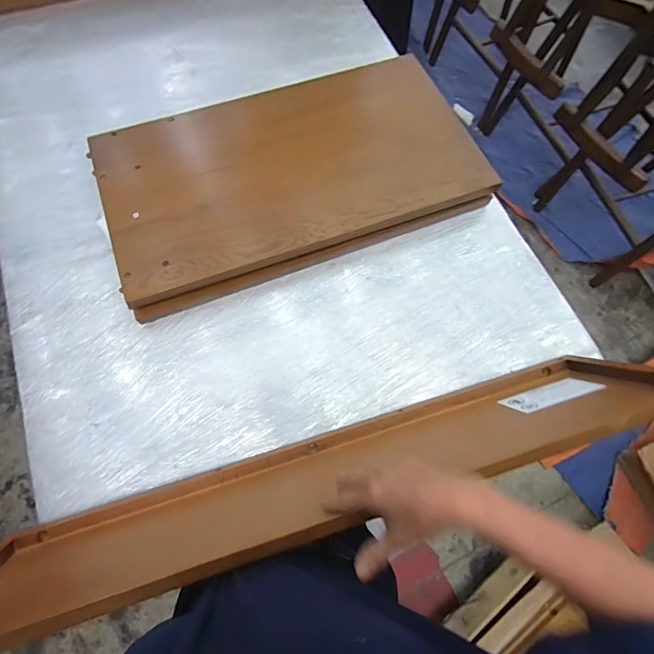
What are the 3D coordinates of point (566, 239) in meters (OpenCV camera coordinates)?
(1.065, -0.386, 1.756)

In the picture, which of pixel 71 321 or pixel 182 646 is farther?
pixel 71 321

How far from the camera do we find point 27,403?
24.84 inches

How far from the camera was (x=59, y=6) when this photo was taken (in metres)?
0.987

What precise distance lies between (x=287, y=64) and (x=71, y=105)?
0.538 m

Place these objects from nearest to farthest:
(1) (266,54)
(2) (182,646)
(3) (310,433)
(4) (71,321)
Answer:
(2) (182,646), (3) (310,433), (4) (71,321), (1) (266,54)

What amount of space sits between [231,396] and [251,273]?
0.749ft

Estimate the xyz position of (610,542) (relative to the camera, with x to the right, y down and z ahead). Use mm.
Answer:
(878, 676, 1198)

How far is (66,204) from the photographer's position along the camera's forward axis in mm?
780

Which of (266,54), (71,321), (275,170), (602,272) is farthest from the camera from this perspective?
(602,272)

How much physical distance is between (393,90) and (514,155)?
1.362 metres

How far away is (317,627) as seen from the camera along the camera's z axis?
0.242 meters

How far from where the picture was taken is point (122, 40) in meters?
0.947

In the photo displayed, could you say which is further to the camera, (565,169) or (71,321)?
(565,169)

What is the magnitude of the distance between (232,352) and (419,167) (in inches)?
21.04

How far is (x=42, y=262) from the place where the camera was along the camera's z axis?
0.727 m

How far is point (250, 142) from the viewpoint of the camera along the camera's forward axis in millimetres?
815

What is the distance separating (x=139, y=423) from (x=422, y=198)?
66.3 centimetres

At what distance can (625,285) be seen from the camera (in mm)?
1703

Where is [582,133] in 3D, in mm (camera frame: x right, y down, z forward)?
(955, -723, 1492)

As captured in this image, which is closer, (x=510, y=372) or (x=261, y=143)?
(x=510, y=372)

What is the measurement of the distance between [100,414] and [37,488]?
0.497 ft

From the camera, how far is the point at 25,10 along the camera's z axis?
0.970 m
